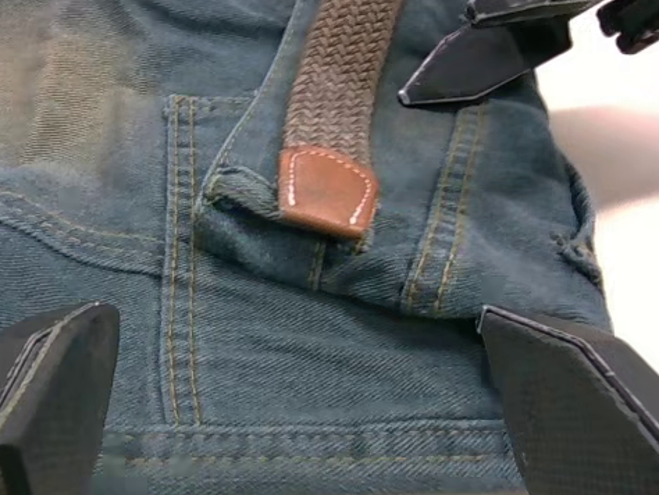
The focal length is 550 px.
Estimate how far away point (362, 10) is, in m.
0.205
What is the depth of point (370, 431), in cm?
13.8
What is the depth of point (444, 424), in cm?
13.9
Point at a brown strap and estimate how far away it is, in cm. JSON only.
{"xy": [328, 178], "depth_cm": 16.7}
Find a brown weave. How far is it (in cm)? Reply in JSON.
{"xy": [349, 36], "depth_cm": 20.2}
